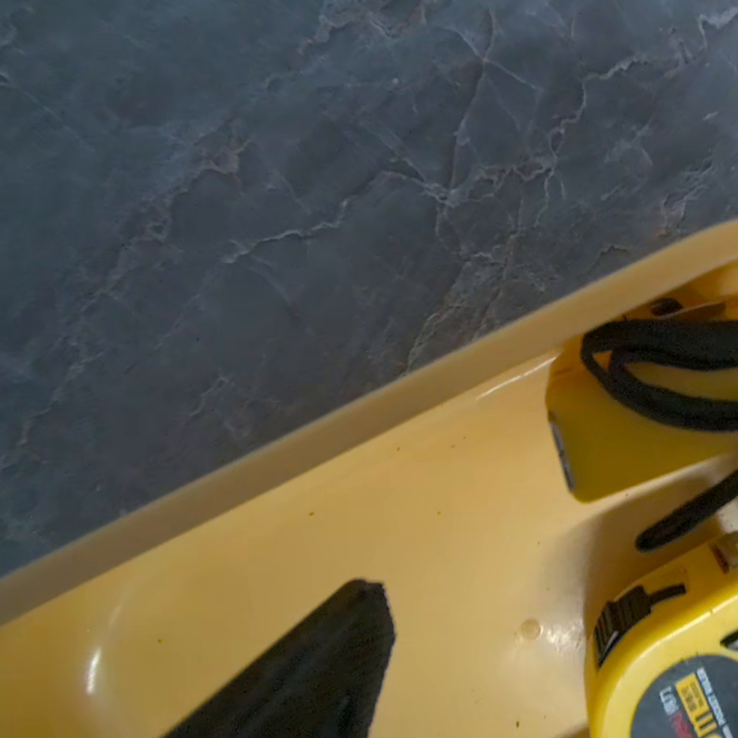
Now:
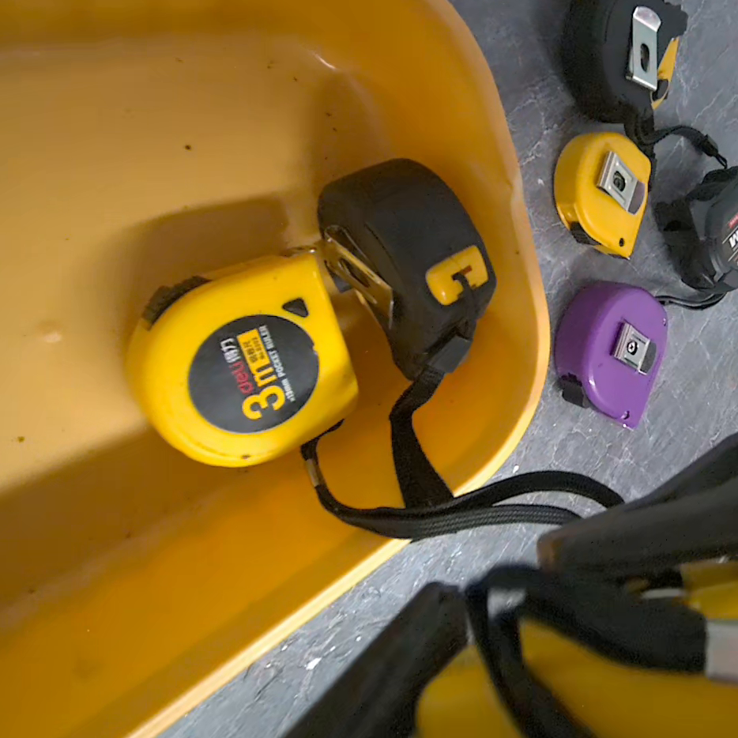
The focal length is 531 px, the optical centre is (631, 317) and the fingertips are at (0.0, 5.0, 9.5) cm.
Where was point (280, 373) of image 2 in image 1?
[720, 720]
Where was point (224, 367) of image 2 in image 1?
[663, 720]
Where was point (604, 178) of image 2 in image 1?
out of view
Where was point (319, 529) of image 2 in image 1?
out of view
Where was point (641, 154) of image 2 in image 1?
out of view
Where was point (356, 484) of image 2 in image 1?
out of view
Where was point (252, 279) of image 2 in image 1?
[688, 615]
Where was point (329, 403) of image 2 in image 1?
out of view
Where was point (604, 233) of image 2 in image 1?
out of view
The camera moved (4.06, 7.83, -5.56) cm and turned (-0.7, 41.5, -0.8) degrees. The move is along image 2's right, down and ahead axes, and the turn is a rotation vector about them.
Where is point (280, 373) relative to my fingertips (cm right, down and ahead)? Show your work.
In image 1: (720, 720)
Lens distortion: small
Corrected for the turn = (720, 720) rotated by (0.7, -41.5, 0.8) degrees = (293, 774)
Shift in y = 774 − 373 = 401 px
Pixels from centre = 774 − 317 = 457 px
Depth = (focal length × move down − pixels from centre × move ahead) / shift = (531 × 7.83 − 457 × (-5.56)) / 401 = (4157.73 − (-2540.92)) / 401 = 6698.65 / 401 = 16.7 cm
Right of the camera = (x − centre x) × depth / focal length = (280 − 631) × 16.7 / 531 = -11.0 cm
Down from the camera = (y − centre y) × depth / focal length = (373 − 317) × 16.7 / 531 = 1.8 cm
Offset = (right, down, depth) − fingertips = (-11.0, 1.8, 16.7) − (0.0, 5.0, 9.5) = (-11.0, -3.2, 7.2) cm
Between the fingers? no
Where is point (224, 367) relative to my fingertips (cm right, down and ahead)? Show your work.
In image 1: (663, 720)
Lens distortion: small
Corrected for the turn = (663, 720) rotated by (0.7, -41.5, 0.8) degrees = (209, 814)
Shift in y = 814 − 367 = 447 px
Pixels from centre = 814 − 317 = 497 px
Depth = (focal length × move down − pixels from centre × move ahead) / shift = (531 × 7.83 − 497 × (-5.56)) / 447 = (4157.73 − (-2763.32)) / 447 = 6921.05 / 447 = 15.5 cm
Right of the camera = (x − centre x) × depth / focal length = (224 − 631) × 15.5 / 531 = -11.9 cm
Down from the camera = (y − centre y) × depth / focal length = (367 − 317) × 15.5 / 531 = 1.5 cm
Offset = (right, down, depth) − fingertips = (-11.9, 1.5, 15.5) − (0.0, 5.0, 9.5) = (-11.9, -3.5, 6.0) cm
Between the fingers? no
